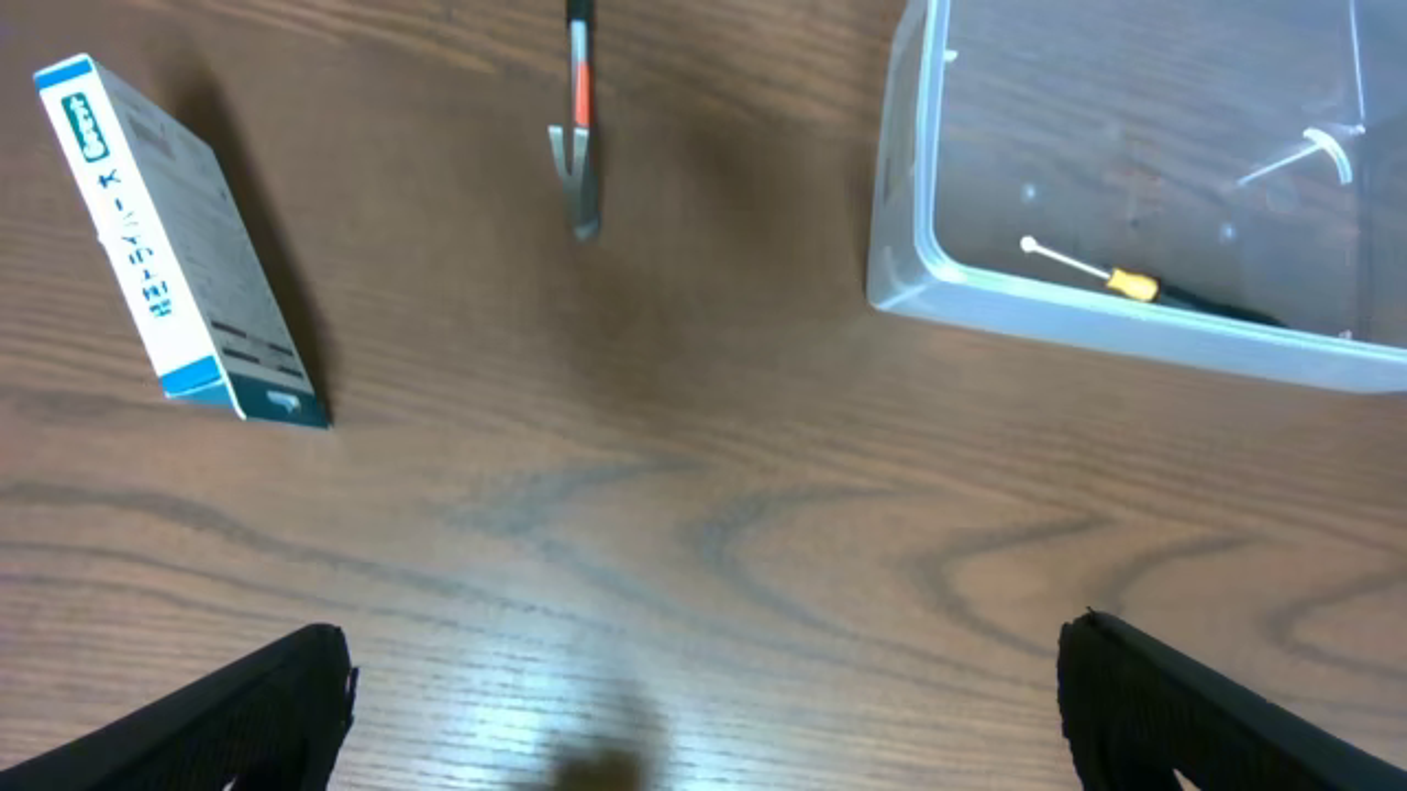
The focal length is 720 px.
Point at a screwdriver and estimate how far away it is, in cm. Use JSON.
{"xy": [1131, 282], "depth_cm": 37.9}
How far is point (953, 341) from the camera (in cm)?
36.6
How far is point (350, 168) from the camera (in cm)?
33.9
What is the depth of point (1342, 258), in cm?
40.3
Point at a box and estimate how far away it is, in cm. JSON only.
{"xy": [154, 187], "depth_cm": 26.6}
